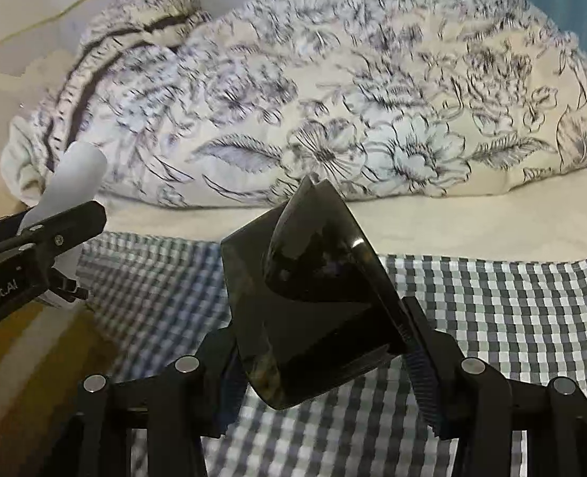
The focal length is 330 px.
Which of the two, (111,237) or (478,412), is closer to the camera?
(478,412)

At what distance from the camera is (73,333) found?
0.252 m

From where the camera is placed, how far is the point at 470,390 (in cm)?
6.5

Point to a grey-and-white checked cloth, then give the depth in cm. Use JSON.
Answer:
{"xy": [489, 329], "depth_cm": 24.4}

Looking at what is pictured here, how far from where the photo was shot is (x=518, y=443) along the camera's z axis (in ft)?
0.562

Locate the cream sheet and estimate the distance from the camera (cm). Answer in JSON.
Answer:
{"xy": [516, 212], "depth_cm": 33.9}

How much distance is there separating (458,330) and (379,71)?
1.167ft

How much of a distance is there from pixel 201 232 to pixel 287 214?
354 millimetres

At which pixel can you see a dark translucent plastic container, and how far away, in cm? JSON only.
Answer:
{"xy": [310, 297], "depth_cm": 9.9}

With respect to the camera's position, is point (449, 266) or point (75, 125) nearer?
point (449, 266)

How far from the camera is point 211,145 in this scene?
412 millimetres

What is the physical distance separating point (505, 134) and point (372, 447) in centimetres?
38.3

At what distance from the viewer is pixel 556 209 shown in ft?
1.057

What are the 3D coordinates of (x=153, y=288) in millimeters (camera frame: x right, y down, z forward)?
(-175, 63, 379)

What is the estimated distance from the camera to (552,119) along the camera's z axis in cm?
31.7

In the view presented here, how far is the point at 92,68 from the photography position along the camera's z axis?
476 mm

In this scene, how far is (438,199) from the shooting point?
0.394 metres

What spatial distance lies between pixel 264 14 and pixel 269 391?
62.3 cm

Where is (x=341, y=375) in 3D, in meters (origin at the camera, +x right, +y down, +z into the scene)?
(0.014, 0.042, 0.094)
